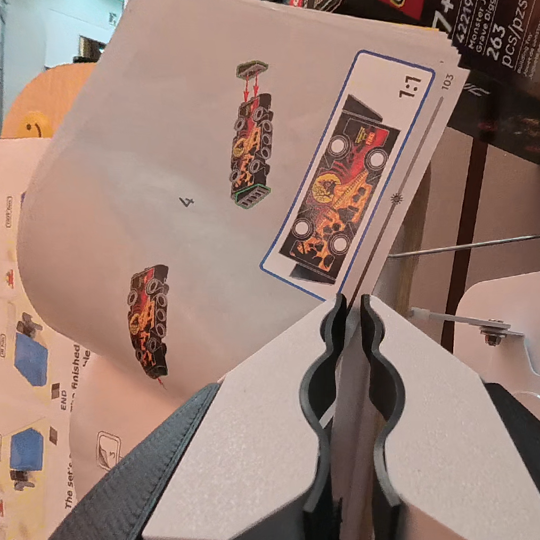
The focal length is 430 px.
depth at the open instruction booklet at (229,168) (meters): 0.165
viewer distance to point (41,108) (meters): 0.270
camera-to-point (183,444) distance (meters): 0.080
